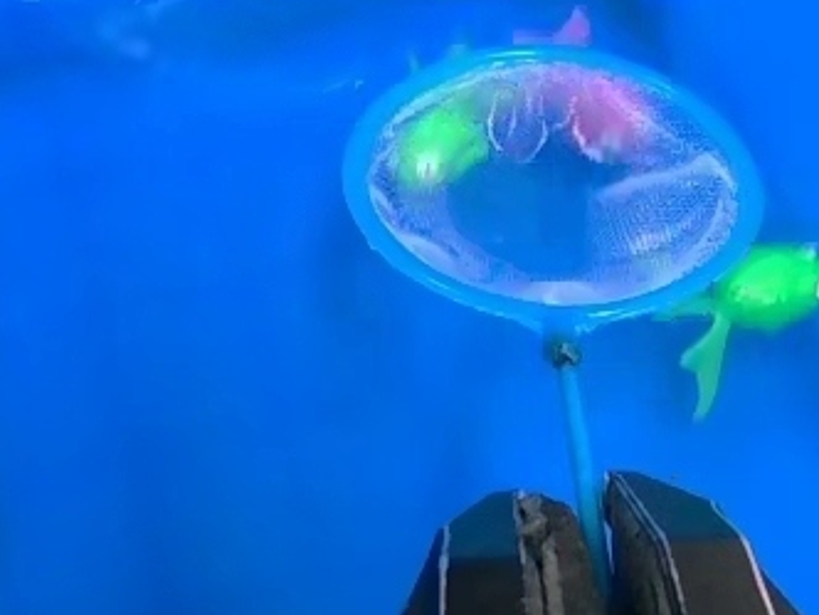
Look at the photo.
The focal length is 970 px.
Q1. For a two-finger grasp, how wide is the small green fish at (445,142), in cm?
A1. 1.2 cm

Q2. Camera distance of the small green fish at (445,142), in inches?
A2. 6.8 in

